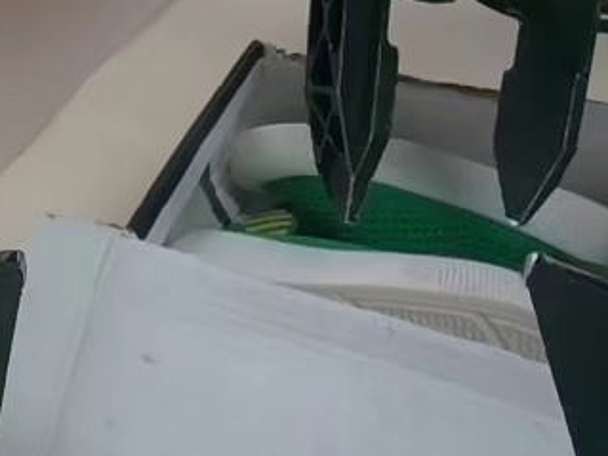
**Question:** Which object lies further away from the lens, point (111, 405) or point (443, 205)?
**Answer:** Point (443, 205) is more distant.

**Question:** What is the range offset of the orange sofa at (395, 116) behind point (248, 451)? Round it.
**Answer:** This image doesn't seem to have an orange sofa in it.

